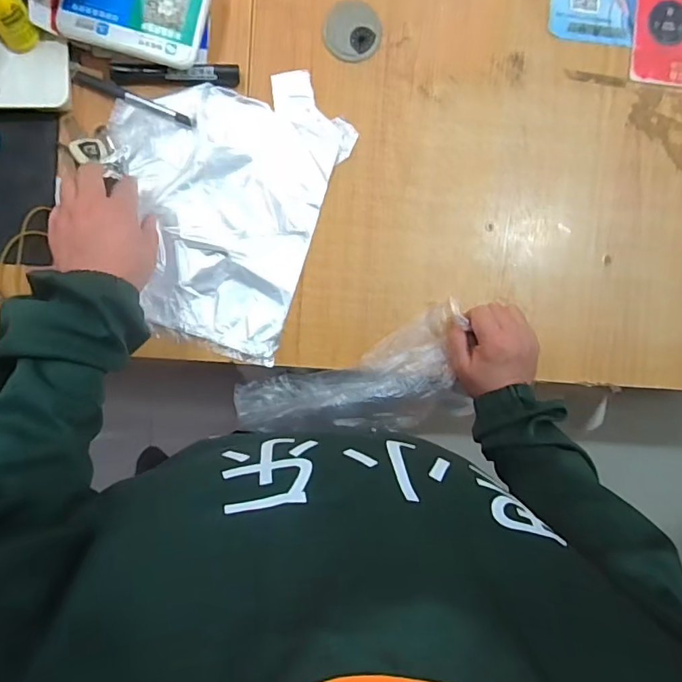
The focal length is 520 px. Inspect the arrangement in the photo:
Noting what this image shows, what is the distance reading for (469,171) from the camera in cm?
60.4

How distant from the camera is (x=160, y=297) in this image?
1.860 ft

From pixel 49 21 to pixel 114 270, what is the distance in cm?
27.5

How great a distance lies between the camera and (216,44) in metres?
0.58

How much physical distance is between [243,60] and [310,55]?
2.93 inches

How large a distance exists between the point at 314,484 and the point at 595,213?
1.660 feet

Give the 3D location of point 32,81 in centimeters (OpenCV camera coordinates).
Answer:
(-31.7, -26.6, 54.1)

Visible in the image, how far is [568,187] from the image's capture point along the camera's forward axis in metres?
0.61

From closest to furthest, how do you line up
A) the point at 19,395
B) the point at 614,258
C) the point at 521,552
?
the point at 521,552 < the point at 19,395 < the point at 614,258

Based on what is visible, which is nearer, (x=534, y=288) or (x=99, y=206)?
(x=99, y=206)

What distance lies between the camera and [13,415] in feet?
1.26

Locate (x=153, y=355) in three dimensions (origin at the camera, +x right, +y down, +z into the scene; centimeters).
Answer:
(-20.5, 1.6, 56.8)

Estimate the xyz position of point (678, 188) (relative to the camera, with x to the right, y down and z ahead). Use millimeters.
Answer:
(401, -180, 626)

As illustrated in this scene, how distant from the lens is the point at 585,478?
506 millimetres

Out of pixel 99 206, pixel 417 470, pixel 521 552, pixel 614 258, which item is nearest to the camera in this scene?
pixel 521 552

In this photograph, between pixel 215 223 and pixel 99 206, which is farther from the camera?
pixel 215 223

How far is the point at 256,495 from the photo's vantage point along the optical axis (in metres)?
0.29

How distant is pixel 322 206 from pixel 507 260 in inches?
8.87

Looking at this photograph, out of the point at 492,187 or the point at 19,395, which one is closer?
the point at 19,395

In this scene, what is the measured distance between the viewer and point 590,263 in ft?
2.03

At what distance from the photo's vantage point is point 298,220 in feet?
1.92

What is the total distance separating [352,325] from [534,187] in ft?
0.87

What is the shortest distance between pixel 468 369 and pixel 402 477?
29.0cm
